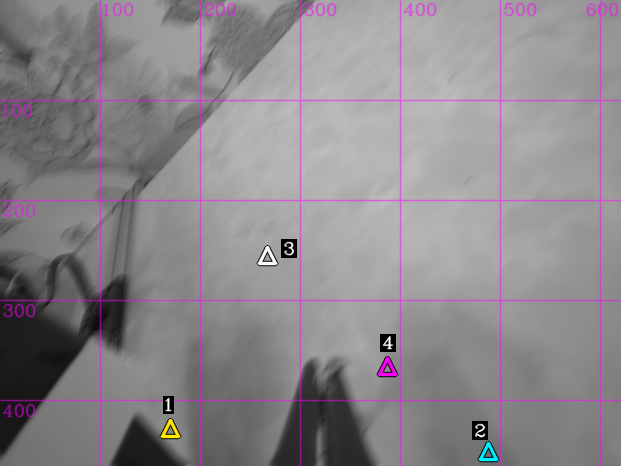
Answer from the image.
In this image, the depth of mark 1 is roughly 8.1 inches.
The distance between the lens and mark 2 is 4.1 inches.
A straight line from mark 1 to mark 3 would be 5.3 inches long.
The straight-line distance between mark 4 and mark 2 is 1.9 inches.
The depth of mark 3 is 8.8 inches.
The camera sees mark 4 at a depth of 5.4 inches.
